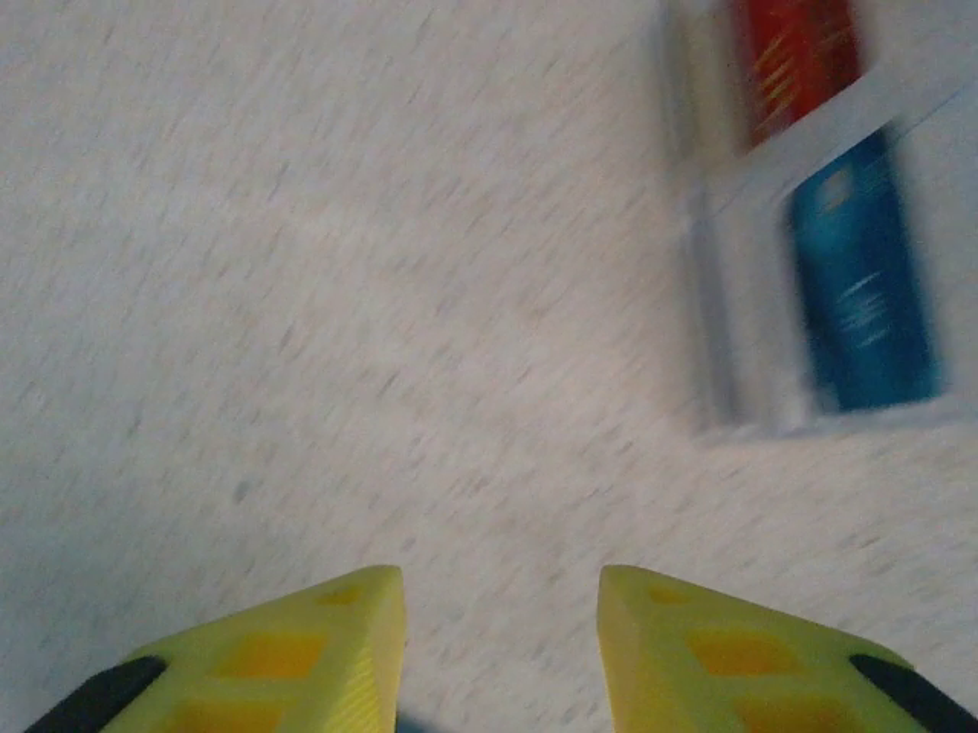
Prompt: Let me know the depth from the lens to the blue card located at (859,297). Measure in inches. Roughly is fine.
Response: ~8 in

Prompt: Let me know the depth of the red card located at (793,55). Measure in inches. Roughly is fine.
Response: ~8 in

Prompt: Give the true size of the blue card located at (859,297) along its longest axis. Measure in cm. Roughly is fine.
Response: ~8 cm

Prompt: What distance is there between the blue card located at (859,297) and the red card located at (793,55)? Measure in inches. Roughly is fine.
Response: ~4 in

